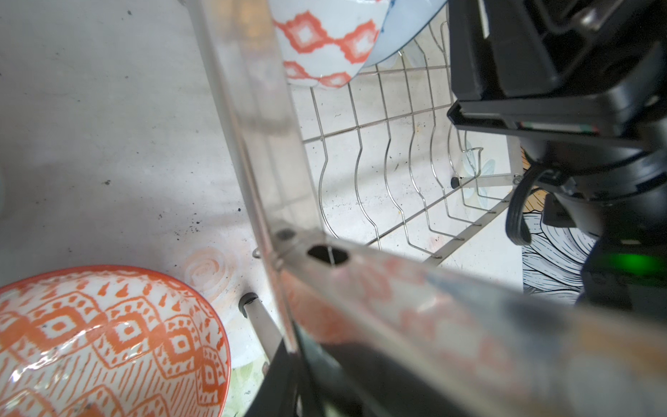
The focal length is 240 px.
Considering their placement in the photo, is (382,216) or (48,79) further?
(382,216)

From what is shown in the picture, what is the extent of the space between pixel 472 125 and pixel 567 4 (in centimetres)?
6.5

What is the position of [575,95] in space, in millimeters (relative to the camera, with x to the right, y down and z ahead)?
(87, -38, 89)

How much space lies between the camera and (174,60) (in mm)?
155

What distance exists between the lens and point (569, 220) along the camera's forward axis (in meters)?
0.17

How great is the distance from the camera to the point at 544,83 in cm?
9.6

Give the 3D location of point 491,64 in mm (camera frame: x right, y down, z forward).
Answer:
(76, -65, 117)

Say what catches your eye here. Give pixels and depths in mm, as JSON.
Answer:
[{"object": "orange-white bowl", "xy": [99, 345], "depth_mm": 136}, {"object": "diamond bowl", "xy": [324, 39], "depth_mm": 92}]

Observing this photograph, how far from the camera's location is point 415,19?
10.5cm

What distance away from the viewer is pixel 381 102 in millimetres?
253

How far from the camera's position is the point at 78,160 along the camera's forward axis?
5.18 inches

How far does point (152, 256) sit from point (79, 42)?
12.4 centimetres

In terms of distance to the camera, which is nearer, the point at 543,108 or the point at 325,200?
the point at 543,108

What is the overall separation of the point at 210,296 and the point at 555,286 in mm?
668

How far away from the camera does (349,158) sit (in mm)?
233

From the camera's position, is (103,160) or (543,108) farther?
(103,160)

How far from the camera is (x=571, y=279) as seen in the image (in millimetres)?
513

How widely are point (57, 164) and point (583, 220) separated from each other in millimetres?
311
